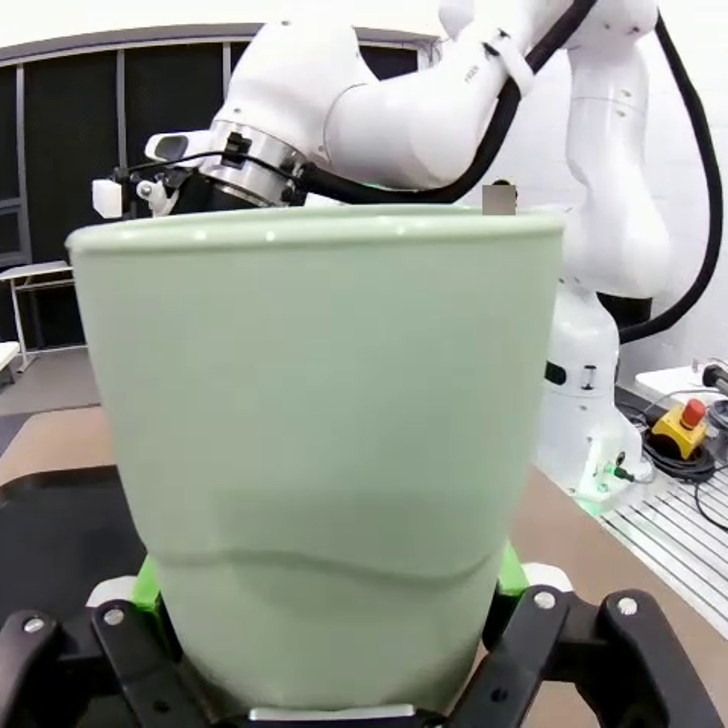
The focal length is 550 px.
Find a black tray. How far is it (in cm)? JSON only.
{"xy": [55, 534], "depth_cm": 43.7}
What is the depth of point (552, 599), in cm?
9.6
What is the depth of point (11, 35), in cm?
340.5
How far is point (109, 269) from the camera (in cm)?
6.3
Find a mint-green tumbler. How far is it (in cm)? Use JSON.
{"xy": [322, 375], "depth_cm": 6.3}
